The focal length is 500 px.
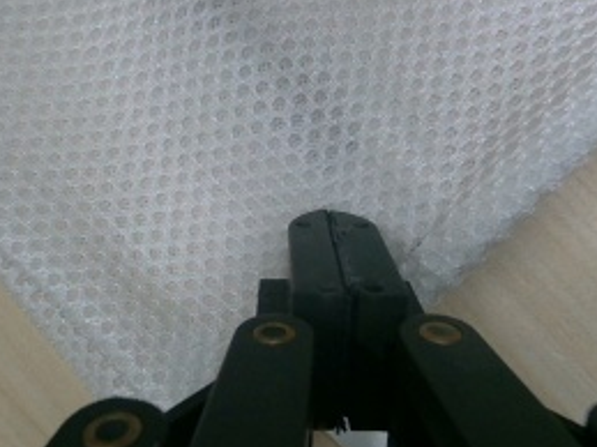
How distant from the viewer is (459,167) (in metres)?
0.10

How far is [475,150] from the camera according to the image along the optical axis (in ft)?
0.32

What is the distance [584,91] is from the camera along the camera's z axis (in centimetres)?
9.6

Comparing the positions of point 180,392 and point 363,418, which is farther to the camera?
point 180,392

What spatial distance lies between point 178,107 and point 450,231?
59mm

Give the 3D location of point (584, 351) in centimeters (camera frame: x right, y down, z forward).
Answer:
(6.1, 2.8, 10.9)

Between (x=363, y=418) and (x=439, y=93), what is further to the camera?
(x=439, y=93)

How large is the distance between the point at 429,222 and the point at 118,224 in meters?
0.06

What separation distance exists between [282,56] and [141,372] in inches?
2.68

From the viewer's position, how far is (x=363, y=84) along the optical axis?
0.10 m

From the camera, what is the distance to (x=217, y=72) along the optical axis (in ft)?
0.33

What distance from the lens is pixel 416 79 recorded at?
9.8 cm

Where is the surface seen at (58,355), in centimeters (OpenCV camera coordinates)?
(-5.4, 3.0, 11.1)

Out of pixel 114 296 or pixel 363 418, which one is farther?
pixel 114 296

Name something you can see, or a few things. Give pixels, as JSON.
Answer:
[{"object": "mesh", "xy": [178, 109]}]

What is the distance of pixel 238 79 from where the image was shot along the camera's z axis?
0.10 m

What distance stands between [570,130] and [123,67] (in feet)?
0.29

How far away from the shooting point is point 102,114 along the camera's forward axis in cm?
10.3
